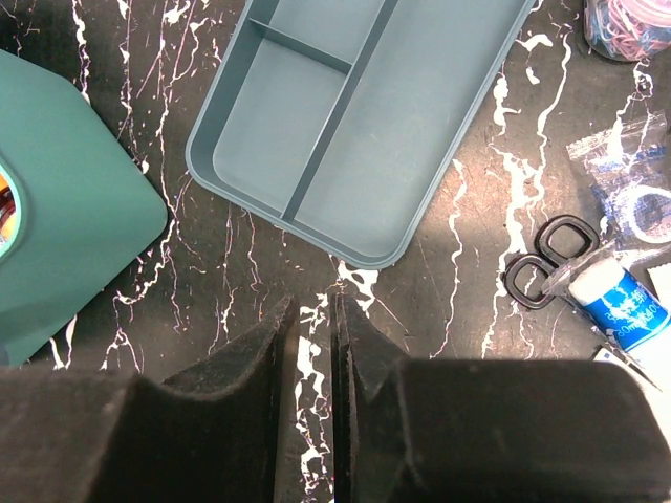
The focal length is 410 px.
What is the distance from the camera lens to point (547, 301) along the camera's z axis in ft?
0.84

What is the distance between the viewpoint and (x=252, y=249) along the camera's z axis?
0.961 feet

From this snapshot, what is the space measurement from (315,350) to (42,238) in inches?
6.85

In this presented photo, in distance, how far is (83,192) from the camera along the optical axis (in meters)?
0.22

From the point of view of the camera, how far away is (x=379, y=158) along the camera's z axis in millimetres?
269

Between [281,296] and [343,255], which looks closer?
[343,255]

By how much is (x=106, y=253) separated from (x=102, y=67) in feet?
0.49

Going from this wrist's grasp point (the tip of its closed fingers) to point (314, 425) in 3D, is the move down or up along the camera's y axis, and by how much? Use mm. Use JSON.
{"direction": "down", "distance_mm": 105}

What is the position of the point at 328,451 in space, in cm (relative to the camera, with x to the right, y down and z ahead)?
(-0.5, 14.0, 29.3)

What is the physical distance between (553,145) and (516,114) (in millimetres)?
29

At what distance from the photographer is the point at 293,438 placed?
298 millimetres

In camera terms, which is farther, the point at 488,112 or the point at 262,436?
the point at 488,112

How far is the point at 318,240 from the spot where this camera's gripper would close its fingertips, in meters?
0.11

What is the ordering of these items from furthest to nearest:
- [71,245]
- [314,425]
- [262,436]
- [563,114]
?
[314,425]
[563,114]
[71,245]
[262,436]

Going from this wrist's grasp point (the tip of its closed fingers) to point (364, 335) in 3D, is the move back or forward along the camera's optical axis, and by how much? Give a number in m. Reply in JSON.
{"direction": "back", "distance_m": 0.050}

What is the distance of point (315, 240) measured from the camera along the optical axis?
0.26 metres

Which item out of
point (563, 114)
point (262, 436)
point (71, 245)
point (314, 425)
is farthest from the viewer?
point (314, 425)

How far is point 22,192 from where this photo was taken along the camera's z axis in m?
0.18

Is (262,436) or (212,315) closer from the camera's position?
(262,436)

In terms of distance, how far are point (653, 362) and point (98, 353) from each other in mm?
375

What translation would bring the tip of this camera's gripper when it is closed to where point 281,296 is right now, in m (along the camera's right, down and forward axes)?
(-0.030, 0.012, 0.142)

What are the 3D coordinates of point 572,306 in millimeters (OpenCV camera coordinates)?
(148, 32, 255)

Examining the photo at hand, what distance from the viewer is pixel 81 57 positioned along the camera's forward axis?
0.31m

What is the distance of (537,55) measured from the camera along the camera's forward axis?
0.25 metres

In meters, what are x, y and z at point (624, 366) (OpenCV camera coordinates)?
(0.175, 0.067, 0.248)

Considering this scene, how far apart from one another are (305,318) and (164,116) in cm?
17.8

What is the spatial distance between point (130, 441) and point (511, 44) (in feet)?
0.85
